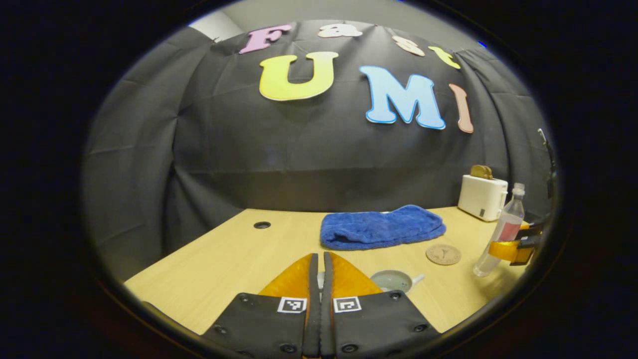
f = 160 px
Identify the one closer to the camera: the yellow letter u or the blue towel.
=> blue towel
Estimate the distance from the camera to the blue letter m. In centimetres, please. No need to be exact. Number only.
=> 51
